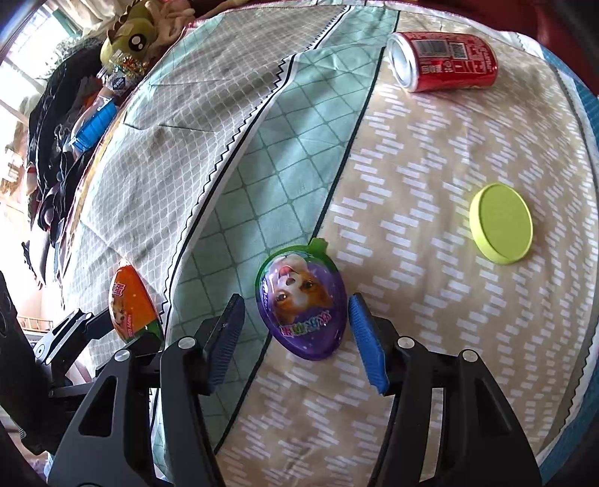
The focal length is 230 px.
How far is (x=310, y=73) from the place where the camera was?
18.0 centimetres

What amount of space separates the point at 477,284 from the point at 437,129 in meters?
0.12

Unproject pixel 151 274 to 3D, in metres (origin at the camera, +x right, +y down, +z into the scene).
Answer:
(-0.130, 0.030, 0.176)

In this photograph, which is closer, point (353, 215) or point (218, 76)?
point (353, 215)

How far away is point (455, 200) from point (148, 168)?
29.9cm

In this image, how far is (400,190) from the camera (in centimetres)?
13.9

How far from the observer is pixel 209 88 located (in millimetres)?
227

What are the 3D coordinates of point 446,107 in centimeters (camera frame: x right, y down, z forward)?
(12.8, -11.5, 14.1)

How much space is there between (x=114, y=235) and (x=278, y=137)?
21.7 centimetres

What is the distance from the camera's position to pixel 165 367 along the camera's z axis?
6.0 centimetres

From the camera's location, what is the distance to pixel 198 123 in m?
0.21

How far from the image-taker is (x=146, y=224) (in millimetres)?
198

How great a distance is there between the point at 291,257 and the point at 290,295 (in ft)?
0.07

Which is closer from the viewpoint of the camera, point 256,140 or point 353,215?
point 353,215

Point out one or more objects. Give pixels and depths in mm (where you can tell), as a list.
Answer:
- lime-green round lid (502, 222)
- purple egg capsule (301, 305): 111 mm
- red drink can (443, 62)

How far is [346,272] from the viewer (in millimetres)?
136

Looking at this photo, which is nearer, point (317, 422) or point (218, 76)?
point (317, 422)

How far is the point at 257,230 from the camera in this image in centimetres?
15.8
